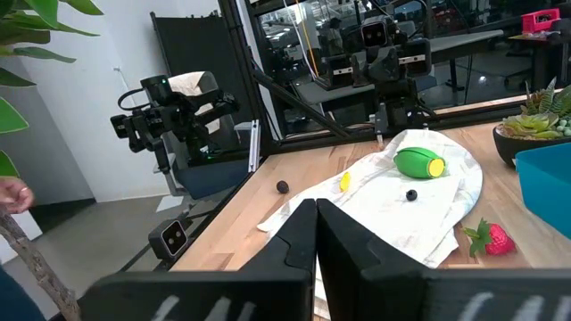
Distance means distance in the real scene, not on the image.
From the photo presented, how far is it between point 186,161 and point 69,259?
2268 millimetres

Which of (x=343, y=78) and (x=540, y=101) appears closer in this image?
(x=540, y=101)

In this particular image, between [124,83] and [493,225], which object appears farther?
[124,83]

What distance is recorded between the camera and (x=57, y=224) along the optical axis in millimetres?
3242

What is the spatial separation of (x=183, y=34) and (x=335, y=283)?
254.3 cm

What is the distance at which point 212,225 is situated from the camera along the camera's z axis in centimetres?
52.8

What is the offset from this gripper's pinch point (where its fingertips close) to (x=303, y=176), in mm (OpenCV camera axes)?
(16, 15, 524)

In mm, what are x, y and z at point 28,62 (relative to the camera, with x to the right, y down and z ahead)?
(-2564, -957, 2806)

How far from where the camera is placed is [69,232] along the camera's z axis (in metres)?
2.967

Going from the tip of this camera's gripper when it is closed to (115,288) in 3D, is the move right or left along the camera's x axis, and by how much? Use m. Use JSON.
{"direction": "left", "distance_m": 0.032}

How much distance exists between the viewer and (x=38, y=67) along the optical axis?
2.809 metres

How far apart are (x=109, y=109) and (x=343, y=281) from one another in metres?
3.416

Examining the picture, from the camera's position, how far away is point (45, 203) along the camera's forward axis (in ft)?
12.159

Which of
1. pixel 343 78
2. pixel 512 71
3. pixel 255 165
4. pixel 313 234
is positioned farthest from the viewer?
pixel 512 71

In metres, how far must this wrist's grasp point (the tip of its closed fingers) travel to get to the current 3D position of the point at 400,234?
0.278

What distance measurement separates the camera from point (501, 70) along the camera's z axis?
2696 mm

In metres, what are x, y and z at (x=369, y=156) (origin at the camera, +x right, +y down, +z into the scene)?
(0.160, -0.009, 0.593)

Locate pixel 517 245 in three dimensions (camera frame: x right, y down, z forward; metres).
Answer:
(0.245, 0.092, 0.311)

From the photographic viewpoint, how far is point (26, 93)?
9.850 ft

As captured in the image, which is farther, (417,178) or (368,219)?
(417,178)

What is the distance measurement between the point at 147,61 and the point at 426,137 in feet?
9.590

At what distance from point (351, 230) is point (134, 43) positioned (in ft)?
10.486

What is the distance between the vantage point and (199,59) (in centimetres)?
225.6

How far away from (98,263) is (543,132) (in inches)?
108.15

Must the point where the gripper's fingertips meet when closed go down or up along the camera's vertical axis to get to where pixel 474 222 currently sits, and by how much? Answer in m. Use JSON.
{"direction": "down", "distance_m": 0.058}

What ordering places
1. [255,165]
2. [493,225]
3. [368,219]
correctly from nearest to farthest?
[493,225] → [368,219] → [255,165]

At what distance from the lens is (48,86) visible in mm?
2878
